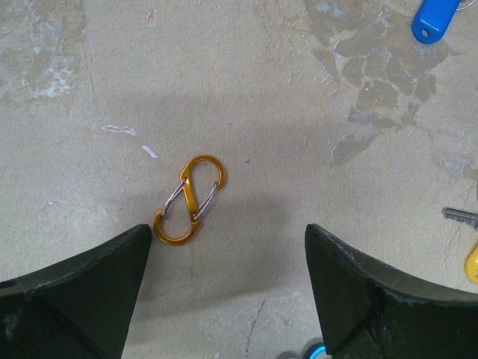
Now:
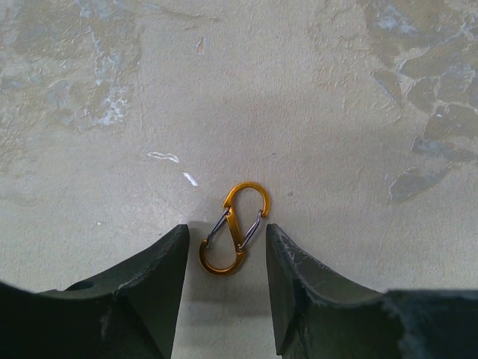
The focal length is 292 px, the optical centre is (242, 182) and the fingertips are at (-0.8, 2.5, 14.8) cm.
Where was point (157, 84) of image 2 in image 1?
[106, 54]
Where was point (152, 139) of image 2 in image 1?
[106, 112]
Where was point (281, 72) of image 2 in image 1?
[232, 47]
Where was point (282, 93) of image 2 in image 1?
[235, 67]
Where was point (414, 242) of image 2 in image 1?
[353, 197]
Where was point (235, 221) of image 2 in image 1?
[192, 191]
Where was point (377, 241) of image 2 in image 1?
[324, 198]
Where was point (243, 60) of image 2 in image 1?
[195, 34]
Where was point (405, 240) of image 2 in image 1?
[346, 196]
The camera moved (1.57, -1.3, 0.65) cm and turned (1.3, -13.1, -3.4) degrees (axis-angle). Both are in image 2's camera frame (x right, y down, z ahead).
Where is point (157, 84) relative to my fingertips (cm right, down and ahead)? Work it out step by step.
Same point in image 1: (106, 54)
Lens distortion: small
Without the rotation = (106, 54) rotated by (-1.3, 13.1, 3.4) degrees = (188, 65)
Disparity in x = 188 - 157 = 31 px
Pixels from centre = 188 - 242 = -54 px
Depth = (focal length × move right - pixels from centre × move ahead) / disparity = (292 × 1.57 - (-54) × 0.65) / 31 = (458.44 - (-35.1)) / 31 = 493.54 / 31 = 15.9 cm
Right of the camera = (x - centre x) × depth / focal length = (157 - 242) × 15.9 / 292 = -4.6 cm
Down from the camera = (y - centre y) × depth / focal length = (84 - 182) × 15.9 / 292 = -5.3 cm
From the fingertips = (right, down, depth) - fingertips = (-4.6, -5.3, 15.9) - (-0.8, 2.5, 14.8) = (-3.8, -7.8, 1.1) cm
Between the fingers? no
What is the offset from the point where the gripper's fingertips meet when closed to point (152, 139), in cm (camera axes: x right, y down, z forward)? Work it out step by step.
Same point in image 1: (106, 112)
Lens distortion: small
Without the rotation = (106, 112) rotated by (-1.3, 13.1, 3.4) degrees = (185, 118)
Disparity in x = 185 - 152 = 33 px
Pixels from centre = 185 - 242 = -57 px
Depth = (focal length × move right - pixels from centre × move ahead) / disparity = (292 × 1.57 - (-57) × 0.65) / 33 = (458.44 - (-37.05)) / 33 = 495.49 / 33 = 15.0 cm
Right of the camera = (x - centre x) × depth / focal length = (152 - 242) × 15.0 / 292 = -4.6 cm
Down from the camera = (y - centre y) × depth / focal length = (139 - 182) × 15.0 / 292 = -2.2 cm
From the fingertips = (right, down, depth) - fingertips = (-4.6, -2.2, 15.0) - (-0.8, 2.5, 14.8) = (-3.8, -4.7, 0.2) cm
Between the fingers? no
